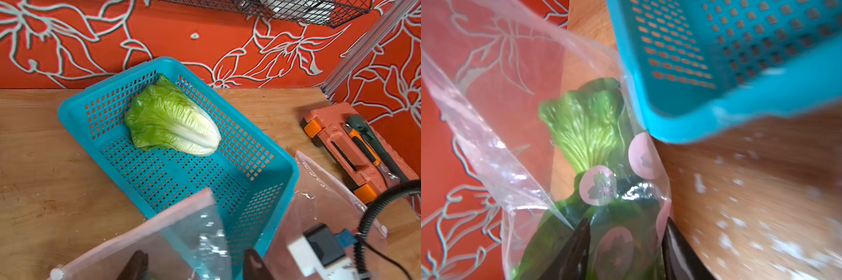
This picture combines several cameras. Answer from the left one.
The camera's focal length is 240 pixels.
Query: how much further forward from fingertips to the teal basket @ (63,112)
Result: 25.5 cm.
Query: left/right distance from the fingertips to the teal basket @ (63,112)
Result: Left by 19.1 cm.
